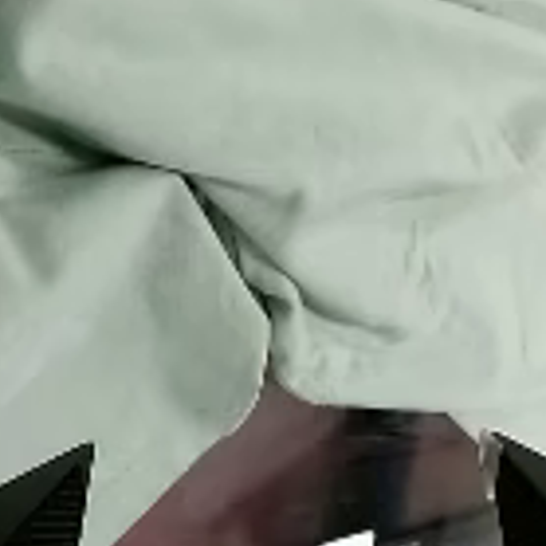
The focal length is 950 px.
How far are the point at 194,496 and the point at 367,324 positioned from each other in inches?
3.92

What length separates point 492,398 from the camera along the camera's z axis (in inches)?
19.20

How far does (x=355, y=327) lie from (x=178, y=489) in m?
0.10

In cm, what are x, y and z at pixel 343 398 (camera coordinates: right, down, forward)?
(3.0, 5.3, 39.8)

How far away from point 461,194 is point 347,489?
14.3cm

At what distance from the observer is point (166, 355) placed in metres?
0.32

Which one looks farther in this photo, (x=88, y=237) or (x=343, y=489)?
(x=343, y=489)

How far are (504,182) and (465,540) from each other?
0.22 meters

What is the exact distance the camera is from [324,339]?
37.9cm

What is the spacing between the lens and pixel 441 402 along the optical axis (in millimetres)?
453

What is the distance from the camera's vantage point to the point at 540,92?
43.8 cm

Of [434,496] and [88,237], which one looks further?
[434,496]

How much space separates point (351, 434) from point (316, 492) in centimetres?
3.1

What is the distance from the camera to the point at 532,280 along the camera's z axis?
49.1cm

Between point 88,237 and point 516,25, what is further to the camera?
point 516,25

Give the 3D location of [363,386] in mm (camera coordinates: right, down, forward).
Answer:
(39, 49, 406)

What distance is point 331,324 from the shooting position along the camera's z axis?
380 millimetres

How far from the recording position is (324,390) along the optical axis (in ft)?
1.27

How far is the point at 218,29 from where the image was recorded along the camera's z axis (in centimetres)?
28.9

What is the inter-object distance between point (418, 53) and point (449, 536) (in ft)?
0.92

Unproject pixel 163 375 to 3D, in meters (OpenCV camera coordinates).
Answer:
(-0.037, 0.035, 0.319)
